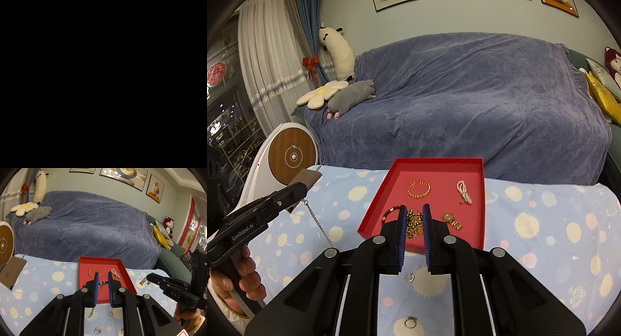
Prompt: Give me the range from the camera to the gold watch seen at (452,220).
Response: 30.8 centimeters

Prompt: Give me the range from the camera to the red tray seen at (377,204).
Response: 36.2 centimeters

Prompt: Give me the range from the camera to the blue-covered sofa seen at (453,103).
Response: 81.0 centimeters

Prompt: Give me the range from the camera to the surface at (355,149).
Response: 105.3 centimeters

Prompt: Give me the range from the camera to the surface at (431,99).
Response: 91.6 centimeters

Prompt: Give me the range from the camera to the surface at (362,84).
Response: 116.0 centimeters

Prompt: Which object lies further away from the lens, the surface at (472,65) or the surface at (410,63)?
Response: The surface at (410,63)

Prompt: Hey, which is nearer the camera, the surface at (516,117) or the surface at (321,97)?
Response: The surface at (516,117)

